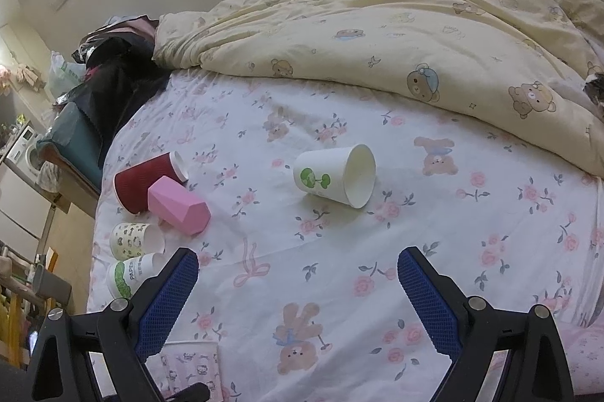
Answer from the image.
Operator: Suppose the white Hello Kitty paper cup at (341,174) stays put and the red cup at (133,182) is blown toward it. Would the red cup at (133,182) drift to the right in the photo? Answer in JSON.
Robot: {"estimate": "yes"}
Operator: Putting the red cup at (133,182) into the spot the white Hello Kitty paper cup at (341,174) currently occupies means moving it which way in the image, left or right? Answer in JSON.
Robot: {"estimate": "right"}
